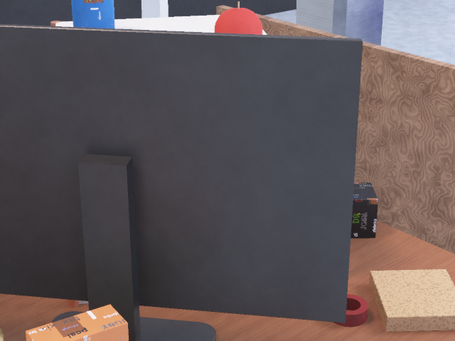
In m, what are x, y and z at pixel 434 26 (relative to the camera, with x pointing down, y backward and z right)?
(-0.835, -5.222, 1.197)

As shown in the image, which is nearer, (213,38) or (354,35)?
(213,38)

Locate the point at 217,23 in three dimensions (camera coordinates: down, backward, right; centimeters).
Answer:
(-20.5, -125.9, -1.4)

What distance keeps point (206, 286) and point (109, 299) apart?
115 mm

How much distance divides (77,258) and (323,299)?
11.65 inches

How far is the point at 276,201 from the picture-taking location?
1.003 metres

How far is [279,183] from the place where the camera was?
0.994 metres

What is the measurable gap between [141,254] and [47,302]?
0.846 ft

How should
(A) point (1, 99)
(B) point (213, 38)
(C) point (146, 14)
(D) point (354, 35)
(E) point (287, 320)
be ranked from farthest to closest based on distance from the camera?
(C) point (146, 14), (D) point (354, 35), (E) point (287, 320), (A) point (1, 99), (B) point (213, 38)

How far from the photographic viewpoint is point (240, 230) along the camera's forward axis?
1.025 m

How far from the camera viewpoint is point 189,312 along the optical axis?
4.023ft

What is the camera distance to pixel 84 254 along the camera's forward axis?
42.15 inches

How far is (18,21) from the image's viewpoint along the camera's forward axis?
4.543 meters

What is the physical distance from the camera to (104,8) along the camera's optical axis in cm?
131.3

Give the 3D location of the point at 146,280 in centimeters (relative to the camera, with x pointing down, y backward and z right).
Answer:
(13.1, -107.1, -9.6)

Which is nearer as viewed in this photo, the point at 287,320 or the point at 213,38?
the point at 213,38

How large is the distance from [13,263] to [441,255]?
649 millimetres

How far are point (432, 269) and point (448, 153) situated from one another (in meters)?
0.390

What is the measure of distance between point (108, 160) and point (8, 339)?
0.324m

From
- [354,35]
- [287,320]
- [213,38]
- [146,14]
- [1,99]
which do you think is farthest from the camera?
[146,14]

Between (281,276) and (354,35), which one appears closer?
(281,276)

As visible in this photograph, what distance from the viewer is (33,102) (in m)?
1.001

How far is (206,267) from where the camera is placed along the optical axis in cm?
105.1
